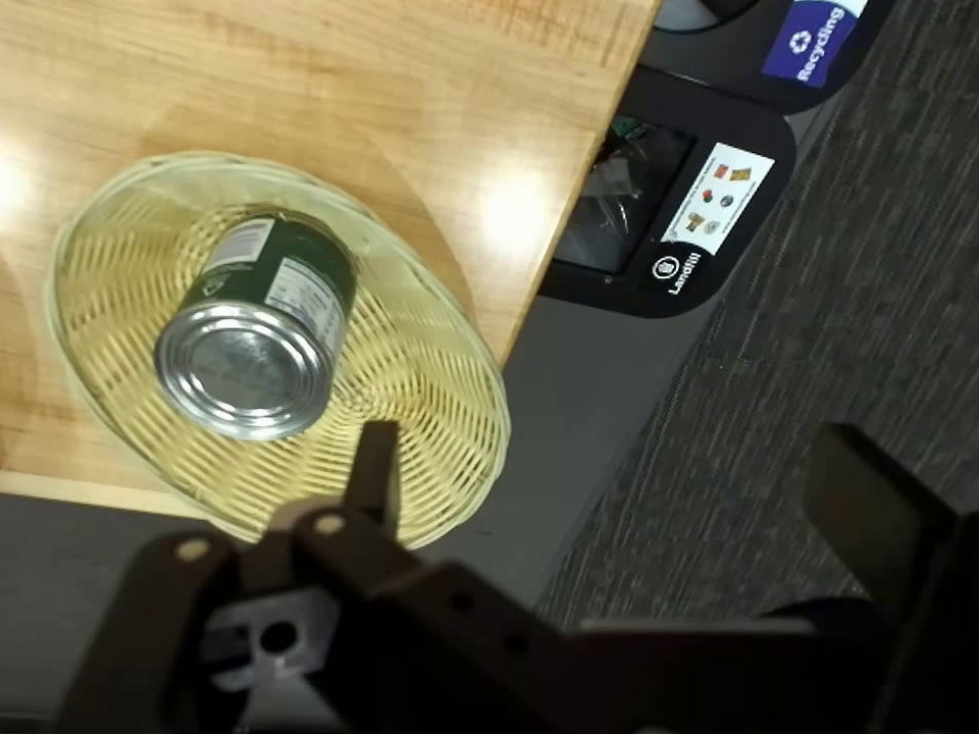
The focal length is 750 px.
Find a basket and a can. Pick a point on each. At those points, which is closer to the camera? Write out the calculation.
Basket: pixel (419, 378), depth ≈ 39.8 cm
Can: pixel (247, 348), depth ≈ 27.4 cm
Compare the depths: 27.4 < 39.8
Closer to the camera: can
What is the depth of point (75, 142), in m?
0.314
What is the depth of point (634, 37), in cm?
31.5
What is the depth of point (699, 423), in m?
1.852
